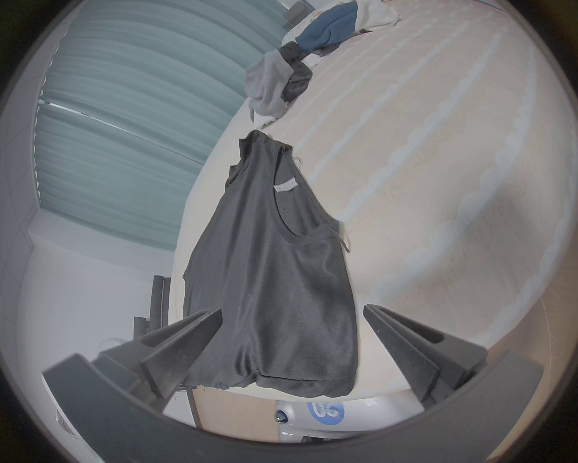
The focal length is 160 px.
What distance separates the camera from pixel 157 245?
80.42 inches

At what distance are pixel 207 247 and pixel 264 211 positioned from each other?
25.5 centimetres

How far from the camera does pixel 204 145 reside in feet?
4.266

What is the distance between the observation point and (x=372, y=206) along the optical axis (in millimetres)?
129

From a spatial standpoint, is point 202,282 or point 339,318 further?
point 202,282

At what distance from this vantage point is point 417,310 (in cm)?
8.2

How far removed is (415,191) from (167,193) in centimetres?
210.8

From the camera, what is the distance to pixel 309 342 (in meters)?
0.124

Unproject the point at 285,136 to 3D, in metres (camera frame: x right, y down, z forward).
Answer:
(-0.005, -0.185, 0.275)

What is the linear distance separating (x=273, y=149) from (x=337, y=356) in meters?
0.309

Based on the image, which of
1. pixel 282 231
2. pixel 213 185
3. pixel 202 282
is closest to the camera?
pixel 282 231

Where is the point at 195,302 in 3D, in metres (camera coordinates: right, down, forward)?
(-0.259, 0.197, 0.373)

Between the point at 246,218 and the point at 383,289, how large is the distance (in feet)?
0.782

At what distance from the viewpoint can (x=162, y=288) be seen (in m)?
1.816

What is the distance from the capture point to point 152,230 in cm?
180.2

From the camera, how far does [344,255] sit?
0.449 ft

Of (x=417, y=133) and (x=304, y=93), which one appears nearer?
(x=417, y=133)

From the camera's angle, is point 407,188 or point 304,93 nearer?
point 407,188

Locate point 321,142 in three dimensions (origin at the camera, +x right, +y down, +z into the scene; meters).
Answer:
(0.047, -0.125, 0.198)

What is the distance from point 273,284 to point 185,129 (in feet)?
5.467

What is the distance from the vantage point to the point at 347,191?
5.97 inches

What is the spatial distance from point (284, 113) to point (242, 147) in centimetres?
12.8

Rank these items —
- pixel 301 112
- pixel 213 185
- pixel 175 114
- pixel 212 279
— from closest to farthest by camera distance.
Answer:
1. pixel 301 112
2. pixel 212 279
3. pixel 213 185
4. pixel 175 114
